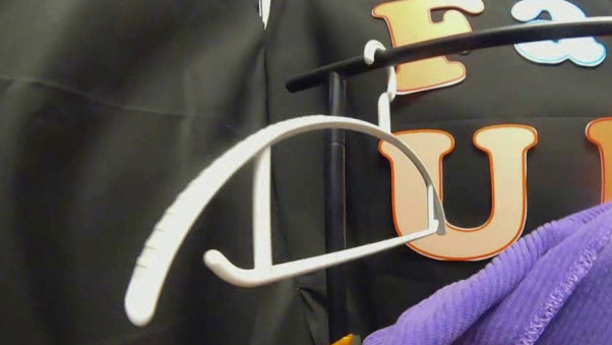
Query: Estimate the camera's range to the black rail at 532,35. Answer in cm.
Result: Approximately 16.6 cm.
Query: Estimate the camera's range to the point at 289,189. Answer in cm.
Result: Approximately 75.7 cm.
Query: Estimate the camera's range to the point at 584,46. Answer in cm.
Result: Approximately 47.0 cm.
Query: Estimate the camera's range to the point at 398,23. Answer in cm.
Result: Approximately 69.7 cm.
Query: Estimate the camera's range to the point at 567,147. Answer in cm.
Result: Approximately 48.8 cm.
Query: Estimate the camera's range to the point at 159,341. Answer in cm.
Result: Approximately 37.8 cm.
